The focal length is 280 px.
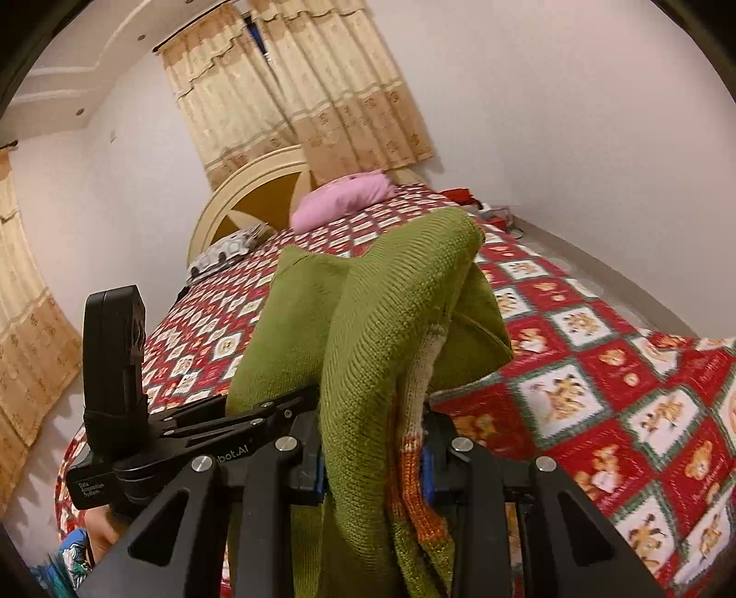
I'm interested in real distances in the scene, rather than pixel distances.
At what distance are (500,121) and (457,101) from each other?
1.087 feet

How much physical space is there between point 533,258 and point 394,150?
1.435m

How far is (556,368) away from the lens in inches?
10.01

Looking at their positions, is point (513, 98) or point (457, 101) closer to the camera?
point (513, 98)

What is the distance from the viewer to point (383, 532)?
0.074 meters

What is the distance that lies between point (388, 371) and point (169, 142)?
7.982 ft

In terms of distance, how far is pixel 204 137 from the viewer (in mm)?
1430

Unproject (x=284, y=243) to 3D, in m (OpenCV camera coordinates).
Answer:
(-0.435, -0.373, 1.354)

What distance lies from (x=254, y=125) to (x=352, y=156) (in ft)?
2.391

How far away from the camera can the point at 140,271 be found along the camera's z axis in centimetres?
189.3

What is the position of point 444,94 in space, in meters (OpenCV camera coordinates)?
(0.500, -1.515, 1.429)

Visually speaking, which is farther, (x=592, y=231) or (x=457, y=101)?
(x=457, y=101)

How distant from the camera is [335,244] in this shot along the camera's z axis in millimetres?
972

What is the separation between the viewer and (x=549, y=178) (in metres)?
1.232

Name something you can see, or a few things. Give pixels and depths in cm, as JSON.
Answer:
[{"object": "cream headboard", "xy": [257, 189], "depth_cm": 166.3}]

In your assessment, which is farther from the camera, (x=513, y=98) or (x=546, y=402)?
(x=513, y=98)

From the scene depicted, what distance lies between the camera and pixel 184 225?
5.807ft

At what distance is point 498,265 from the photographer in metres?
0.485
